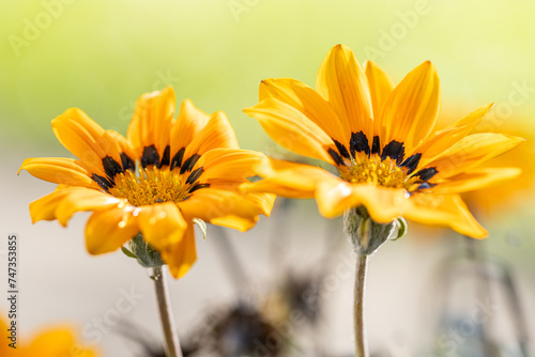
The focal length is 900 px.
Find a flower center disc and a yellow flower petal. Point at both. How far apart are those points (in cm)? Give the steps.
Flower center disc: at (151, 186), depth: about 23.5 cm
Yellow flower petal: at (472, 153), depth: about 20.6 cm
Offset in the image plane: about 7.8 cm
Depth offset = 23.5 - 20.6 = 2.9 cm
Straight-line distance = sqrt(offset in the image plane^2 + depth offset^2) = sqrt(7.8^2 + 2.9^2) = 8.3 cm
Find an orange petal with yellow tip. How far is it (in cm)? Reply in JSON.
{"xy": [346, 89], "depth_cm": 22.3}
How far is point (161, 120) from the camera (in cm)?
24.3
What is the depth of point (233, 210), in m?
0.198
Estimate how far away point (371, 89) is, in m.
0.229
